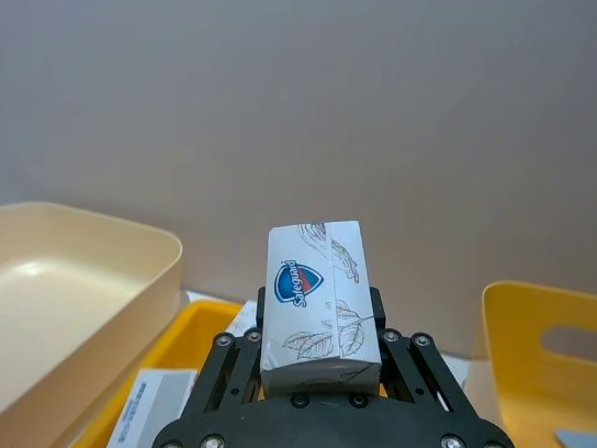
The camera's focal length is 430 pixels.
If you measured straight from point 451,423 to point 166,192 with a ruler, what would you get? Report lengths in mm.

393mm

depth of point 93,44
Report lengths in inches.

15.9in

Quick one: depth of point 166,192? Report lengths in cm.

45.3cm

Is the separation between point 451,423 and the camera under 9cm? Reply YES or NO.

NO

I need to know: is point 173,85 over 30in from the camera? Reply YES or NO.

NO

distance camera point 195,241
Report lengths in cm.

46.9cm

